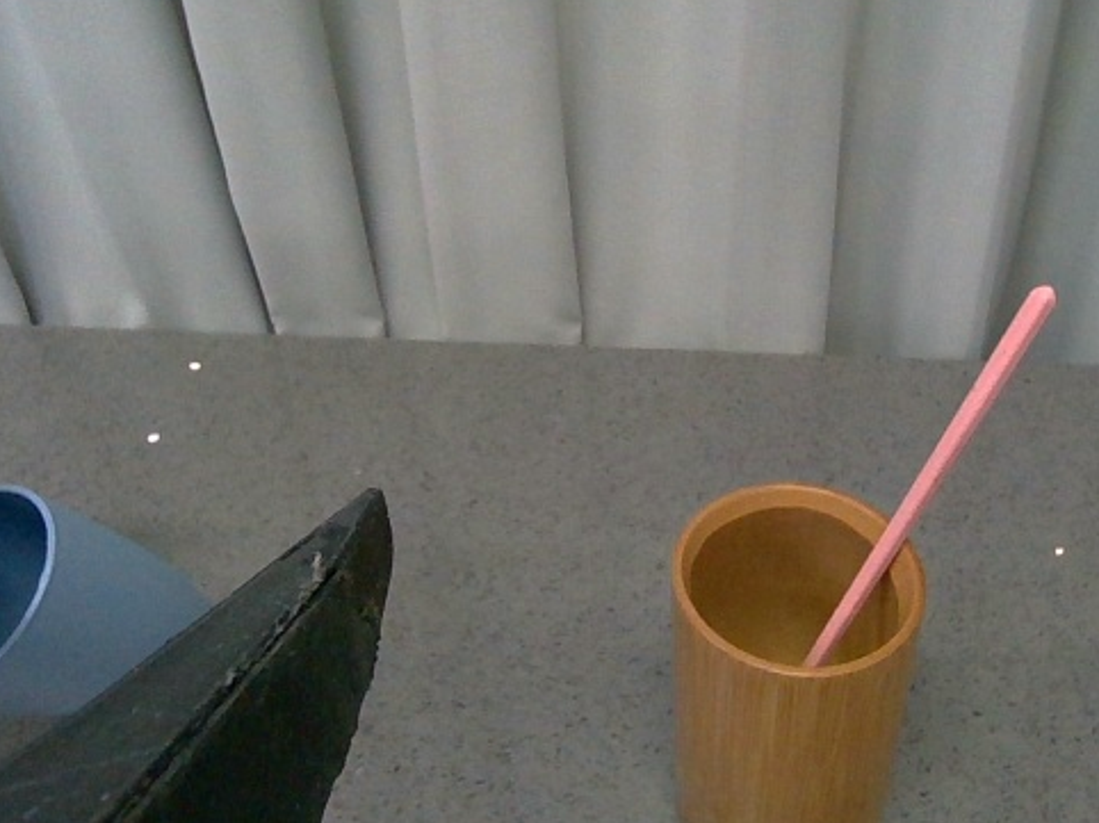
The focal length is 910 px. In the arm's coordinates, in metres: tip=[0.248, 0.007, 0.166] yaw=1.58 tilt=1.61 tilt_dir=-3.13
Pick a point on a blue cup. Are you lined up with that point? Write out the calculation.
Blue cup: at (85, 605)
Where the gripper would land if lowered straight down: below the picture
Offset right in the picture ≈ -0.233 m
Offset up in the picture ≈ 0.166 m
Picture right, in the arm's axes = (cos(yaw), sin(yaw)) = (cos(1.58), sin(1.58)) = (-0.009, 1.000)
Picture up, in the arm's axes = (-sin(yaw), cos(yaw)) = (-1.000, -0.009)
Move = offset right × picture right + offset up × picture up = -0.233 × (-0.009, 1.000) + 0.166 × (-1.000, -0.009) = (-0.164, -0.234) m
Target = tip + move = (0.248, 0.007) + (-0.164, -0.234) = (0.084, -0.227) m
Distance to move = √((-0.164)² + (-0.234)²) = 0.286 m
Lined up (within 0.02 m)? 0.286 ≥ 0.02, so no
